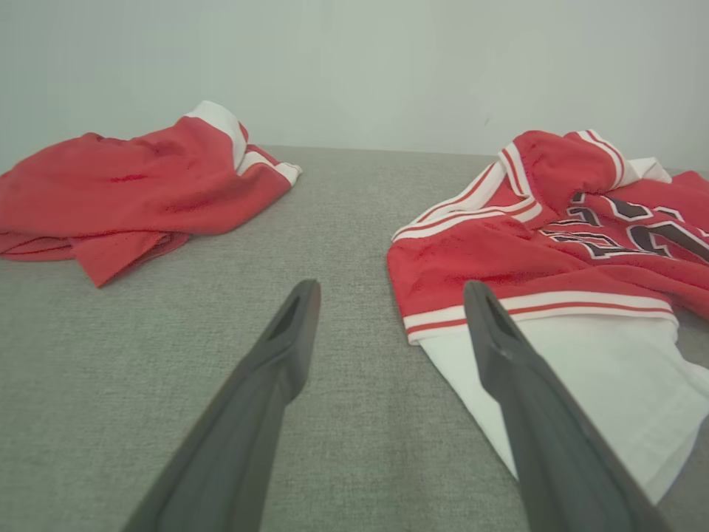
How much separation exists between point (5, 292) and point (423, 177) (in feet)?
1.102

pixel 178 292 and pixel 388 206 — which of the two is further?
pixel 388 206

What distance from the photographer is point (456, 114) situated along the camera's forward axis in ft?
1.982

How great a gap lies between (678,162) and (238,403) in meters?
0.903

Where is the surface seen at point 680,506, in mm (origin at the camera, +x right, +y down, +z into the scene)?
(145, 107, 138)

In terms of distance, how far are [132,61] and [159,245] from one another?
0.471 metres

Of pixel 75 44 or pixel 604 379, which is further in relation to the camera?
pixel 75 44

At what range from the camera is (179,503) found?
0.055 meters

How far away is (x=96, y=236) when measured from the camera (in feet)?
0.791

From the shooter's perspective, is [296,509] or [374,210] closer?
[296,509]

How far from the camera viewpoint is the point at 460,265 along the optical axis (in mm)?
221

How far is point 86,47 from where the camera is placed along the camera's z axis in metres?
0.549

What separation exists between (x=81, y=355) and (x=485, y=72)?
2.063 feet

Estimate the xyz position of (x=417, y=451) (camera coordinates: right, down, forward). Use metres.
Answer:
(0.029, 0.085, 0.157)

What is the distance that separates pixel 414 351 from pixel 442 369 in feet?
0.060

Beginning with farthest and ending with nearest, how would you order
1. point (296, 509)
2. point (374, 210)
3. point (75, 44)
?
point (75, 44) → point (374, 210) → point (296, 509)

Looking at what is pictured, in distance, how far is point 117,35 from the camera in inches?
21.33

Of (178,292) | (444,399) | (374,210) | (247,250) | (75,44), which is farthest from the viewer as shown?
(75,44)

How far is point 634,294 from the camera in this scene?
7.90 inches

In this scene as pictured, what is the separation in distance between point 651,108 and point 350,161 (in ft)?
1.937

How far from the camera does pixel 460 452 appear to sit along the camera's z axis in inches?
6.15

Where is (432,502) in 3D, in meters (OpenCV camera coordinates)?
(0.033, 0.099, 0.143)

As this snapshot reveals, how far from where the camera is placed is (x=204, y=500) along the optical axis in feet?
0.187
